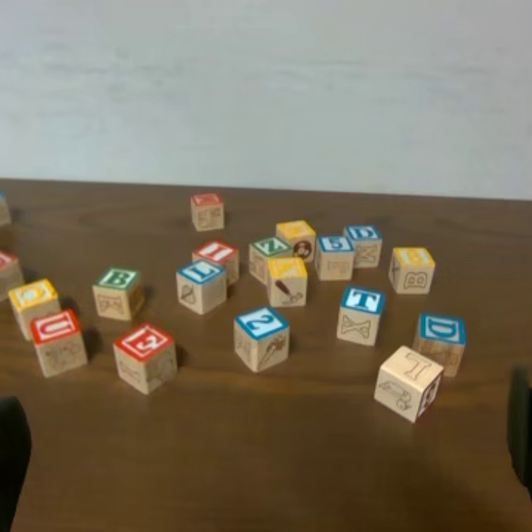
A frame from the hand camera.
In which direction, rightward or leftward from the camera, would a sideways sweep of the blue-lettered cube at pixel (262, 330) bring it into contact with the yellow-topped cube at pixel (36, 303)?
leftward
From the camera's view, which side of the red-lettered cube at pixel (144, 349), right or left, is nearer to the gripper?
right
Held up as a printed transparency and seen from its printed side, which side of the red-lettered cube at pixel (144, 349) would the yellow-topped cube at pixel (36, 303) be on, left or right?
left
